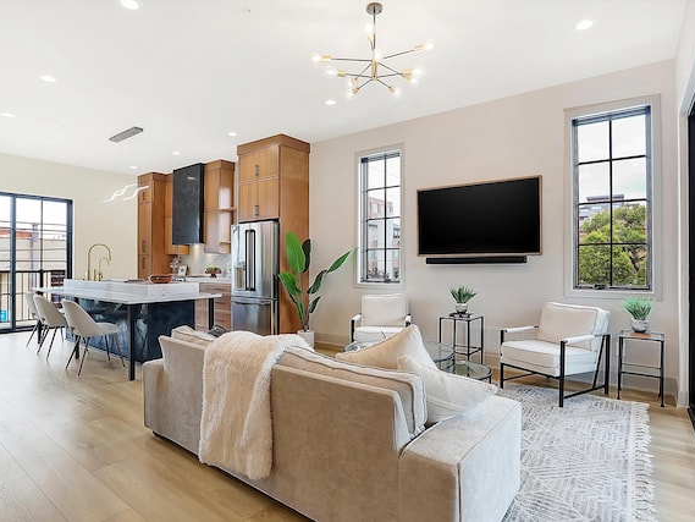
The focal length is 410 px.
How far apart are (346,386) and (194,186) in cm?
659

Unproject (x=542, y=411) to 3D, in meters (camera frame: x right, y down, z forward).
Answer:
(1.52, 1.16, 3.15)

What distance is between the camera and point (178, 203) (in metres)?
7.56

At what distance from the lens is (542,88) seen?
4134 millimetres

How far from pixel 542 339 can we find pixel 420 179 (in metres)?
2.27

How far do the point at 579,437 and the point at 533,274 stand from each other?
1872 mm

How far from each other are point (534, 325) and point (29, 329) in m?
7.71

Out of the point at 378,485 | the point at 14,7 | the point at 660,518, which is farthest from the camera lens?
the point at 14,7

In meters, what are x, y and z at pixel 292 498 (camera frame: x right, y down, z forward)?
(-0.24, 1.05, 1.81)

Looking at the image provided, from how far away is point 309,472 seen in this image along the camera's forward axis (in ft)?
5.64

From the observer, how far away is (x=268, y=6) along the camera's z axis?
2.81 metres

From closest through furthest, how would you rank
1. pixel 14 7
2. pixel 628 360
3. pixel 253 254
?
pixel 14 7, pixel 628 360, pixel 253 254

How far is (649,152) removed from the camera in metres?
3.70

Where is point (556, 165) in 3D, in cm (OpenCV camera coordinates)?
(209, -95, 408)

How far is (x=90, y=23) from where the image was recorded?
2981 millimetres

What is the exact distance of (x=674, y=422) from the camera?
2946mm

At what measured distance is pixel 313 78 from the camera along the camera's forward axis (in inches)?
156

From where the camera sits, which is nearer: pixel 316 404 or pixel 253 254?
pixel 316 404

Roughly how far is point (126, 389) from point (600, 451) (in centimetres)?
378

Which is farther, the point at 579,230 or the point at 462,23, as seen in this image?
the point at 579,230

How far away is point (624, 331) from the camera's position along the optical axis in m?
3.55

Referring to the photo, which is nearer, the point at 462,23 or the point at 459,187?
the point at 462,23

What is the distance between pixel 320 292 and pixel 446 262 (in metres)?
2.02
